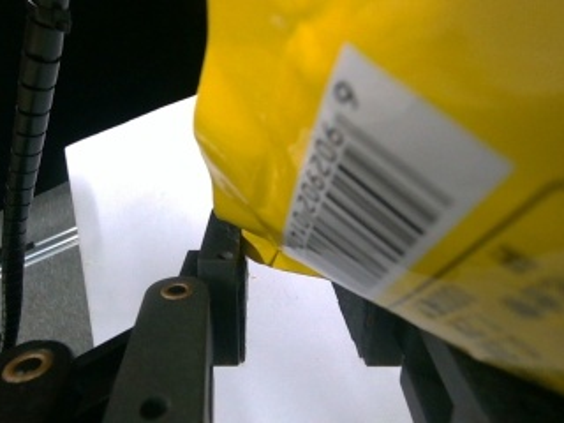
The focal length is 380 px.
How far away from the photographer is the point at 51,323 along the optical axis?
97.0 centimetres

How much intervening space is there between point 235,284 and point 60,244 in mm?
1263

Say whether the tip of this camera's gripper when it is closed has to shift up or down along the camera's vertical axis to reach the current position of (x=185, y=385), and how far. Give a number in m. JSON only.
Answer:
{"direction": "down", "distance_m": 0.018}

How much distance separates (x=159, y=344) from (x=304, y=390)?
0.16 meters

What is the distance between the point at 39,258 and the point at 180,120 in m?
1.02

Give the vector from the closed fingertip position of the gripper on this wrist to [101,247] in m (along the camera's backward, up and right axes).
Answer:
(-0.165, -0.020, -0.137)

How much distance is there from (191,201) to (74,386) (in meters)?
0.24

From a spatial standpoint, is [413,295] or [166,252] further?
[166,252]

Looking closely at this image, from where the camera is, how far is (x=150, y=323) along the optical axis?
0.211 ft

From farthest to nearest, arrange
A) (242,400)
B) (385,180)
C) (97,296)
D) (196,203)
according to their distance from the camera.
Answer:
(196,203)
(97,296)
(242,400)
(385,180)

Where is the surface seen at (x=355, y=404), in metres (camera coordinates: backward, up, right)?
(-0.191, -0.096, 0.036)

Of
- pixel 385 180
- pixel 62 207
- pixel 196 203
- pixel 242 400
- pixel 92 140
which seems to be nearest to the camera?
pixel 385 180

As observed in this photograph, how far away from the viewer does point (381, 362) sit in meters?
0.09

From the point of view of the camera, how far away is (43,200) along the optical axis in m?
1.29

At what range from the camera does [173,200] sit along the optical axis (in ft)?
0.98

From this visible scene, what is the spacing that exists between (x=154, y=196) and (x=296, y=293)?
0.14 meters

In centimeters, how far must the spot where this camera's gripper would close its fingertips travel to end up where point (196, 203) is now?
19.3

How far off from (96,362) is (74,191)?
0.971ft

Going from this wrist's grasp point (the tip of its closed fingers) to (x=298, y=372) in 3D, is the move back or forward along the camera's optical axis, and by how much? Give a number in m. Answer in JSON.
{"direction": "forward", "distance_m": 0.092}

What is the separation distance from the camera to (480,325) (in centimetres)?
6.7

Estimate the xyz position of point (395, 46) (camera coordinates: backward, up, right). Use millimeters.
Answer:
(-41, 17, 12)

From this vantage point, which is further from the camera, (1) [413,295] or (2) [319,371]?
(2) [319,371]

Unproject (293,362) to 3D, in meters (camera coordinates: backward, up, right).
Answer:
(-0.208, -0.082, 0.006)

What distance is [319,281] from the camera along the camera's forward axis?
23.7 centimetres

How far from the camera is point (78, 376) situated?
0.06 meters

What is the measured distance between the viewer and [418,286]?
0.07 meters

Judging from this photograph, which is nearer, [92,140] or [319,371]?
[319,371]
